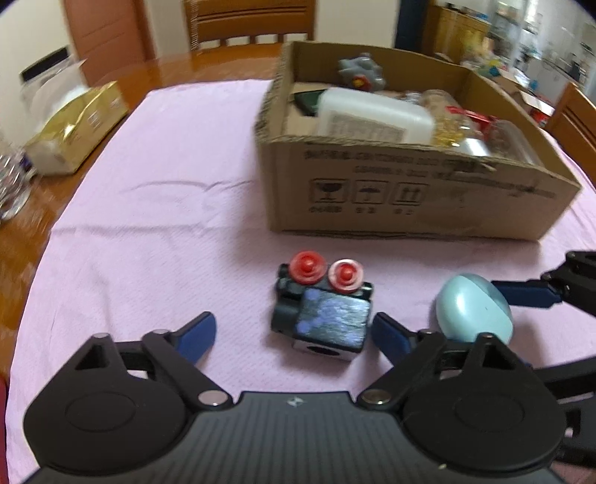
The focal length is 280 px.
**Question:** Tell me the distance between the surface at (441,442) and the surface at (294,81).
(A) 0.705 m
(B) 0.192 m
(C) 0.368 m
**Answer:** C

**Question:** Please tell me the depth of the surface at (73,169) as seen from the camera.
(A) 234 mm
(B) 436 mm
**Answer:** A

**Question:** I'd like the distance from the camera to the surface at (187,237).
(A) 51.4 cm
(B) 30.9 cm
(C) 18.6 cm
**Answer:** C

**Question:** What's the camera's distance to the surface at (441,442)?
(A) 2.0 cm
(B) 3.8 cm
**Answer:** B

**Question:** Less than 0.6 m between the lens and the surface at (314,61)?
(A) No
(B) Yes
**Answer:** B

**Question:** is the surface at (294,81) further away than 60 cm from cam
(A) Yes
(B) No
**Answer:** B

